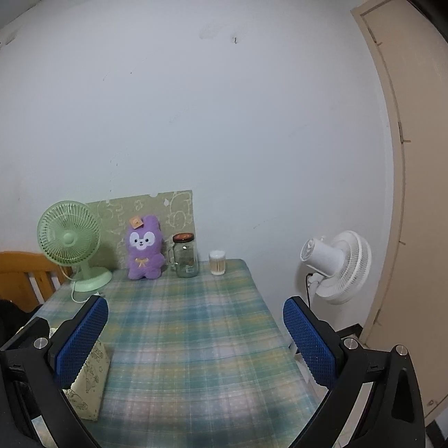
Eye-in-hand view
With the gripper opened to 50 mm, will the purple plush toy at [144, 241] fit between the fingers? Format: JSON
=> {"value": false}
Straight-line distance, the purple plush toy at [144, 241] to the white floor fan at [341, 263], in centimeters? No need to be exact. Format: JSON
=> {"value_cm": 71}
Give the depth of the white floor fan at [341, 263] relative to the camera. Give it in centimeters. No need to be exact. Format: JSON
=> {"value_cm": 63}
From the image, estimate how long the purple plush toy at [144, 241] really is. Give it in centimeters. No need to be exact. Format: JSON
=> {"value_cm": 22}
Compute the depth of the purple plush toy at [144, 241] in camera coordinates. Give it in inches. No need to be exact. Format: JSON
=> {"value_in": 28}
